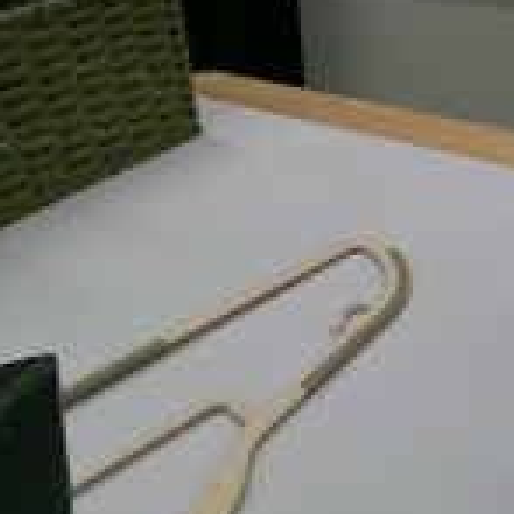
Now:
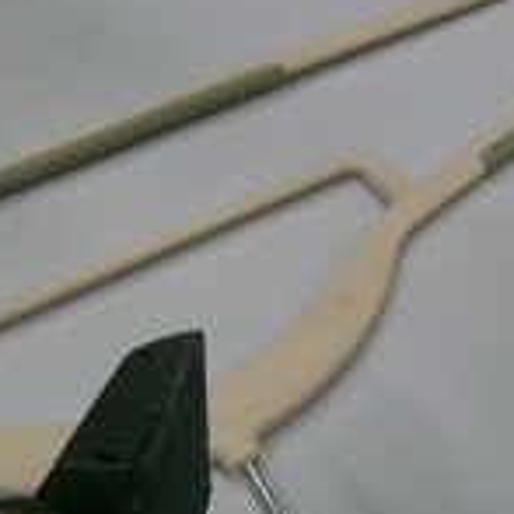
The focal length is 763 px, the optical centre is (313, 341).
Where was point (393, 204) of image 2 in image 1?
[246, 424]
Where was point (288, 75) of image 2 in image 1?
[170, 345]
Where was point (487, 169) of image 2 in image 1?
[307, 392]
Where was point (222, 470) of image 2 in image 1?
out of view
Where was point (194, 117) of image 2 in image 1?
[106, 383]
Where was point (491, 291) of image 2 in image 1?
[313, 473]
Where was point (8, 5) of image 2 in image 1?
out of view
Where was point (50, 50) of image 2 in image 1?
out of view
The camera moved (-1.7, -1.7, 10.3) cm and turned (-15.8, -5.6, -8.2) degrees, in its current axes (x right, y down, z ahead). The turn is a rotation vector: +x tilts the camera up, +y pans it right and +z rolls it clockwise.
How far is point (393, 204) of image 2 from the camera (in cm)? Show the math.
Match in image 1: (246, 424)
Lens distortion: small
Without the rotation = (246, 424) rotated by (15.8, 5.6, 8.2) degrees = (325, 208)
Parallax in x = 325 - 393 = -68 px
Pixels from centre = 325 - 313 = 12 px
Depth = (focal length * move right - pixels from centre * move ahead) / parallax = (763 * (-1.7) - 12 * 10.3) / (-68) = (-1297.1 - 123.6) / (-68) = -1420.7 / (-68) = 20.9 cm
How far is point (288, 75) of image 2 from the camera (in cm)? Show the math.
Match in image 1: (170, 345)
Lens distortion: small
Without the rotation = (170, 345) rotated by (15.8, 5.6, 8.2) degrees = (258, 115)
Parallax in y = 115 - 75 = 40 px
Pixels from centre = 115 - 341 = -226 px
Depth = (focal length * move down - pixels from centre * move ahead) / parallax = (763 * (-1.7) - (-226) * 10.3) / 40 = (-1297.1 - (-2327.8)) / 40 = 1030.7 / 40 = 25.8 cm
